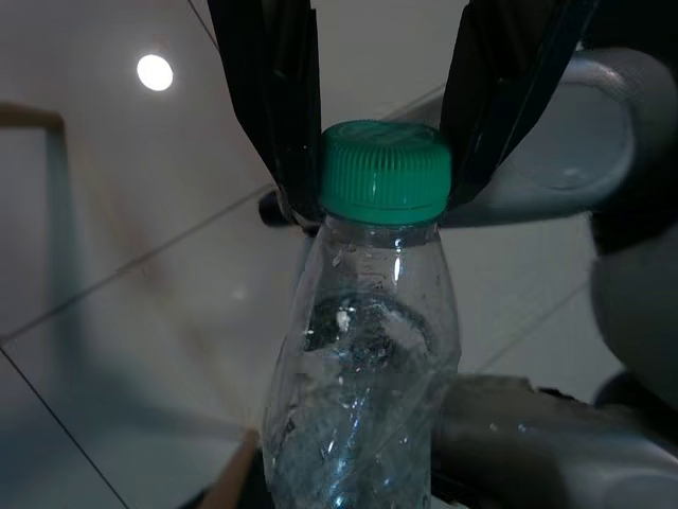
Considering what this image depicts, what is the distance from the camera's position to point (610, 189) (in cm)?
20.7

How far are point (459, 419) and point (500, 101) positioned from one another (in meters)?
0.062

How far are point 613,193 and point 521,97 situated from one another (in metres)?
0.173

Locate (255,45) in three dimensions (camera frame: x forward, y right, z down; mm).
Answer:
(66, -13, -34)

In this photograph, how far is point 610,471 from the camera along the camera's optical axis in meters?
0.116

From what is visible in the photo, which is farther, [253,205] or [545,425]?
[253,205]

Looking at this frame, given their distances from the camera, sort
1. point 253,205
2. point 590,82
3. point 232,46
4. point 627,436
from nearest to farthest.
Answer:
point 232,46
point 627,436
point 590,82
point 253,205

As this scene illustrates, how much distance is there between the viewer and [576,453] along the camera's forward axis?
101mm

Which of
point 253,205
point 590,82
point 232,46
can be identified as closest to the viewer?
point 232,46

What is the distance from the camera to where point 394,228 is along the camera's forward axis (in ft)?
0.277

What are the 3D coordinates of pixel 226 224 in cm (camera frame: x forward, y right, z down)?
(65.8, -17.6, -5.9)

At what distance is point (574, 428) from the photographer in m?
0.104

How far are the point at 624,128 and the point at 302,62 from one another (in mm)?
196

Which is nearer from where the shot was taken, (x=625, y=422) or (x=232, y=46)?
(x=232, y=46)

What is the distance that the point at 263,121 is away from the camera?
75 millimetres

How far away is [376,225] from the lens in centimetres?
8.6

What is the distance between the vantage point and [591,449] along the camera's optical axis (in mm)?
109

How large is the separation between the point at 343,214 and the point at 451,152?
0.086ft

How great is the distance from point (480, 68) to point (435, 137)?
0.018m

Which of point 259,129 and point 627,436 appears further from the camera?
point 627,436

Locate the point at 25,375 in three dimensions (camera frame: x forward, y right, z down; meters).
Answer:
(0.640, -0.481, 0.175)

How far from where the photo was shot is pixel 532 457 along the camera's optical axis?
0.080 metres

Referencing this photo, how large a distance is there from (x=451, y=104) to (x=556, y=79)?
0.023 meters
